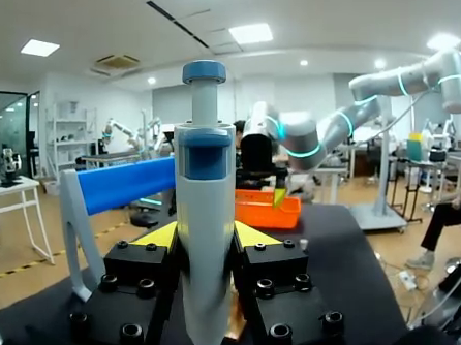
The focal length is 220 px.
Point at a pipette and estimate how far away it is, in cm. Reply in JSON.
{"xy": [204, 214], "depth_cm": 9.0}
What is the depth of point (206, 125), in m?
0.092
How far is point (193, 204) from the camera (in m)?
0.091
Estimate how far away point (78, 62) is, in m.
3.687
